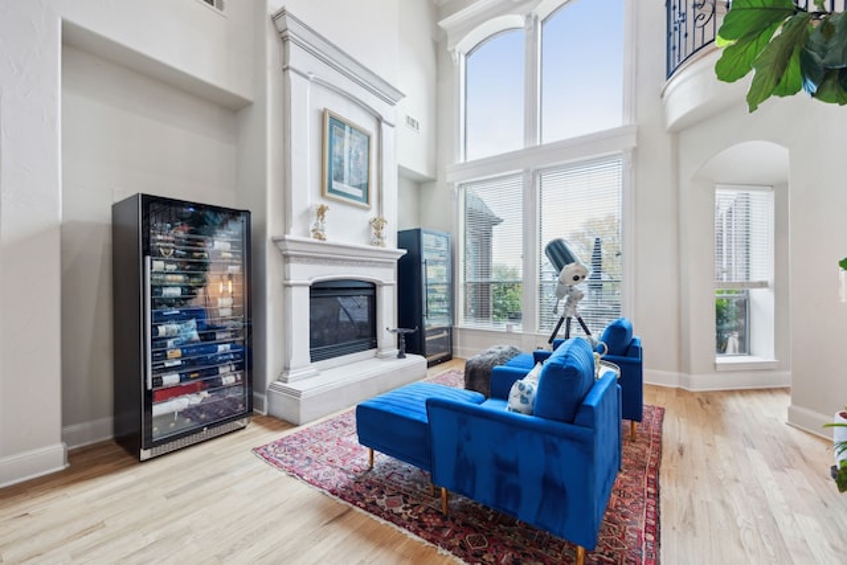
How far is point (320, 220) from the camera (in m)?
3.572
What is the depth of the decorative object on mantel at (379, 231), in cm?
428.1
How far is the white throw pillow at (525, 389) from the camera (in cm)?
179.4
